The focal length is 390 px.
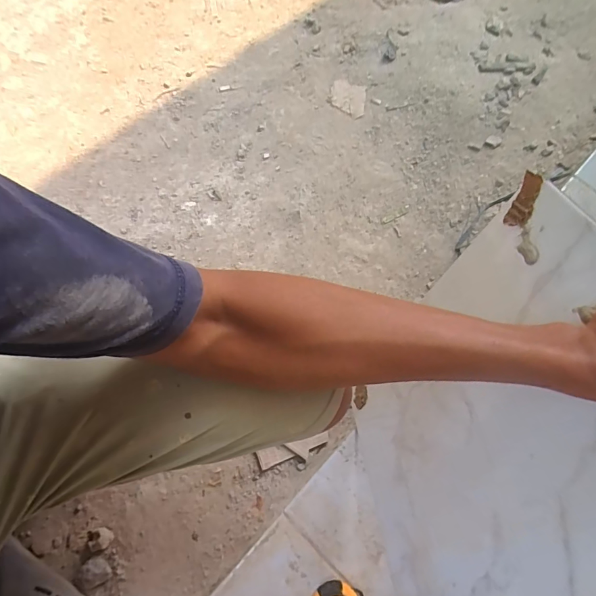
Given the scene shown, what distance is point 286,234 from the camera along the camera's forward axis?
0.765 m

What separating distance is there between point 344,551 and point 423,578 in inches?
5.93

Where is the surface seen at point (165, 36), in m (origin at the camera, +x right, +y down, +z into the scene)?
(-0.334, -0.662, 0.993)

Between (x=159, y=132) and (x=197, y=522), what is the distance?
29.40 inches

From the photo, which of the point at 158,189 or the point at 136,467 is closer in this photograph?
the point at 136,467

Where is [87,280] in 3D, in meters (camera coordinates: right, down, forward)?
(-0.100, -0.008, 0.186)

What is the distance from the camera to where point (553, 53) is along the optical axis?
3.364 ft

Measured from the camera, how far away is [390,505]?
0.481 metres

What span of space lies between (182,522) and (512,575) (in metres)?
0.448

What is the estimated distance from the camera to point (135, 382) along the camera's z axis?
31.8 cm

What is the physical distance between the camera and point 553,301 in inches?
13.69

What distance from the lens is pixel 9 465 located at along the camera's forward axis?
331 mm

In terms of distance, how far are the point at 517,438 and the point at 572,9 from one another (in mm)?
1352

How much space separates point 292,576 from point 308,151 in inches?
29.80

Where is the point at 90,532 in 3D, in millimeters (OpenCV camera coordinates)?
(-303, 343, 574)

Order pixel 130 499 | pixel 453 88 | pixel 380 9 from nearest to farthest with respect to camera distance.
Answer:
pixel 130 499, pixel 453 88, pixel 380 9

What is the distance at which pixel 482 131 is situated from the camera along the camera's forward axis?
2.892 feet

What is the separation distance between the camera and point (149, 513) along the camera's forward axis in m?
0.585

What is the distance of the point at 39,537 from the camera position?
0.565m

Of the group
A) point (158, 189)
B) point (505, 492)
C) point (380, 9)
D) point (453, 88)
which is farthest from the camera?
point (380, 9)

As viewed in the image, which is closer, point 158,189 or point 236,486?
point 236,486

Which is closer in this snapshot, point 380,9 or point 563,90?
point 563,90

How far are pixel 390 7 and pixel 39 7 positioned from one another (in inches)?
36.97
